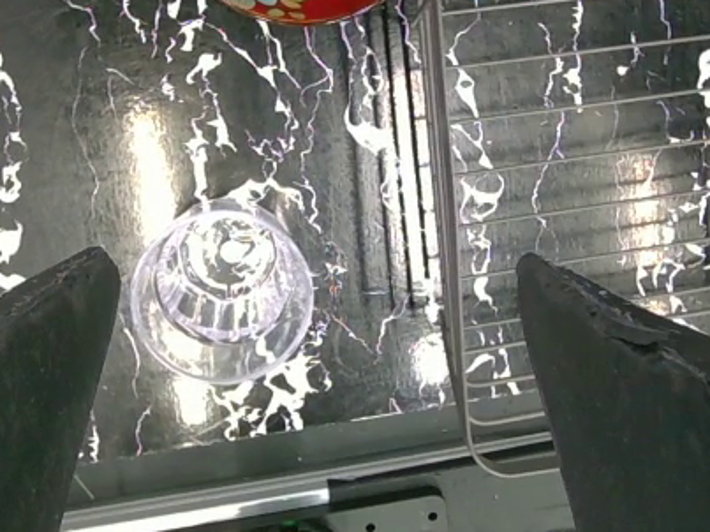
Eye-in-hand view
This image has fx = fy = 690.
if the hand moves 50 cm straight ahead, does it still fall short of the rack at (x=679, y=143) no
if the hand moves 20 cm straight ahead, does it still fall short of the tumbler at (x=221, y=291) no
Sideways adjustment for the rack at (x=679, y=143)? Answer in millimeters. My estimate is 218 mm right.
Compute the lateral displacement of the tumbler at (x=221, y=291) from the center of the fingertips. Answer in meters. 0.062 m left or so.
